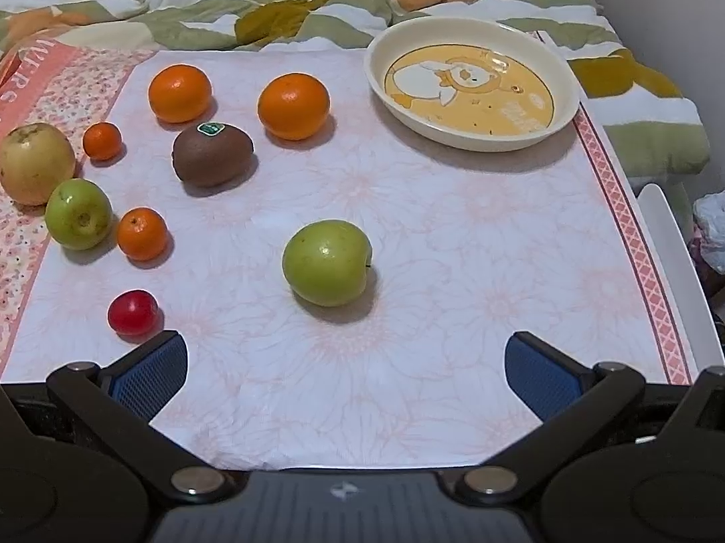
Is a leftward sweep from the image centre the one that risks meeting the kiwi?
yes
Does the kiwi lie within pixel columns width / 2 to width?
no
